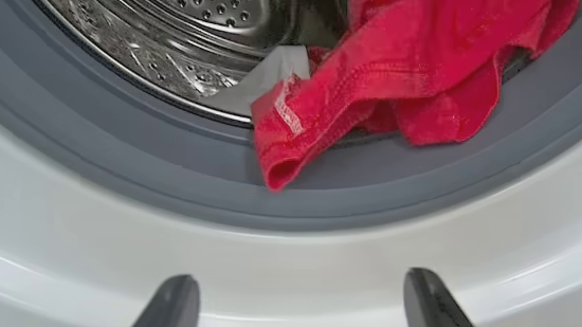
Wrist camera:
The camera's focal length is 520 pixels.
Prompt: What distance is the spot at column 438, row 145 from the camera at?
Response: 24.7 cm

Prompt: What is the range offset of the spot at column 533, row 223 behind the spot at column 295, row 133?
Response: 3.6 cm

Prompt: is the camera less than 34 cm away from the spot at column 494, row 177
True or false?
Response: true

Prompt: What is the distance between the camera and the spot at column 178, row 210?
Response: 23.9 cm

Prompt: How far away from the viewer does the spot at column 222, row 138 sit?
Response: 26.7 cm

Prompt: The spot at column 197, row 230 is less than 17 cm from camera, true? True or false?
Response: false

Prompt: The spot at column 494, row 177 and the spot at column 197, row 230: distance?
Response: 14.3 cm

